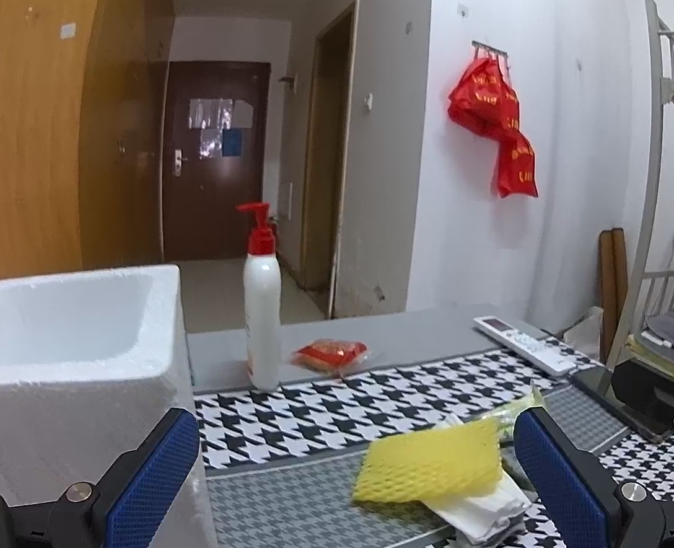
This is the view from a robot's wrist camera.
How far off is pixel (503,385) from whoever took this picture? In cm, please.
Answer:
43.0
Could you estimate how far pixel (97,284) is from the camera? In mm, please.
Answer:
254
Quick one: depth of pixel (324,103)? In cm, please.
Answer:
265.7
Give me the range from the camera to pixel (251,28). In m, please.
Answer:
3.282
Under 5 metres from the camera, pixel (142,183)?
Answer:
yep
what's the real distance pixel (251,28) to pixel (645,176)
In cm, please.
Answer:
372.2
